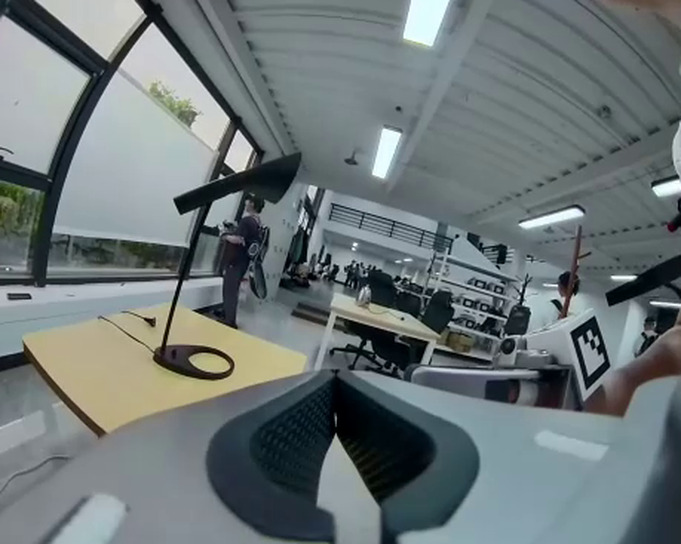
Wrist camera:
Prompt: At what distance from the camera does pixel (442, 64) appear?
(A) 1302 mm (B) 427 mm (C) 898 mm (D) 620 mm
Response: A

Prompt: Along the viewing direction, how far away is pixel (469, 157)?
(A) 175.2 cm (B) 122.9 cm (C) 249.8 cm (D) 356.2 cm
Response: C

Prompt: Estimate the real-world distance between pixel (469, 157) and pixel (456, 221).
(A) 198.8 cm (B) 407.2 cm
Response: A

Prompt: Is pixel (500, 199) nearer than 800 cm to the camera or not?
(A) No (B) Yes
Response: B

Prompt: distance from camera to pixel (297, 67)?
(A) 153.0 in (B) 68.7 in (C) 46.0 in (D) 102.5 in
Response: B

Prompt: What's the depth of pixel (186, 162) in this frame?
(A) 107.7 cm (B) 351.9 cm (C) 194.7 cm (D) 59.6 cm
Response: C

